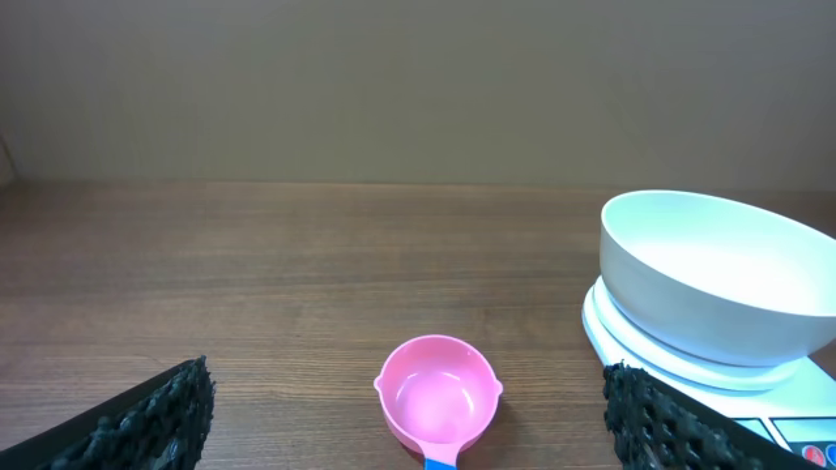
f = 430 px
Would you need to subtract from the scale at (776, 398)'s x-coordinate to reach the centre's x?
Yes
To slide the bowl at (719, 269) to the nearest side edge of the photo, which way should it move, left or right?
Right
